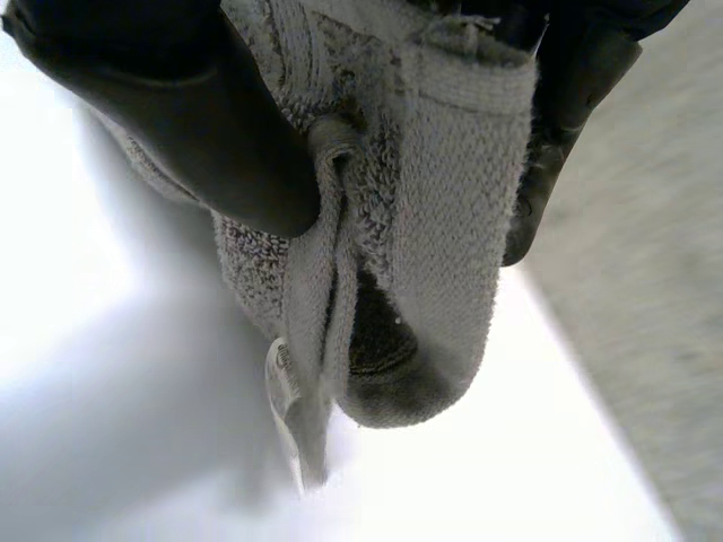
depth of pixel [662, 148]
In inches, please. 18.5 in.
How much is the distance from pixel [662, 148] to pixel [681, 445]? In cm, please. 32.3 cm.
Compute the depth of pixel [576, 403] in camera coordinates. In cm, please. 48.7 cm.
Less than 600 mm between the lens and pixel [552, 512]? Yes.
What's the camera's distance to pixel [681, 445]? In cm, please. 48.2 cm.
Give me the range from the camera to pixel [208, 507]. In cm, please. 18.8 cm.
